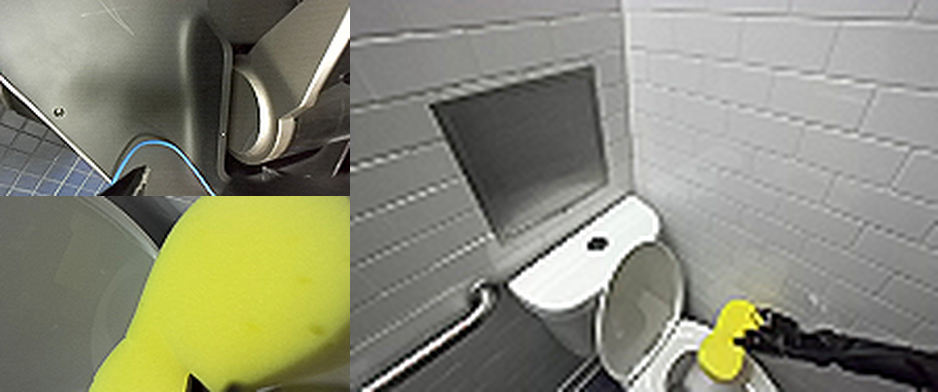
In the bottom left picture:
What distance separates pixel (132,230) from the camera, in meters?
0.321 meters.
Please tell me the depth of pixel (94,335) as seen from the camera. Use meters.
0.371 meters.
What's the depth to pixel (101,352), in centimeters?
38.8 centimeters.
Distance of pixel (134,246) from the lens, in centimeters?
34.3 centimeters.
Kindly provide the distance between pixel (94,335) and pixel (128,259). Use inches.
6.3 inches.
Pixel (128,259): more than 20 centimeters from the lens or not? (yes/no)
Yes.
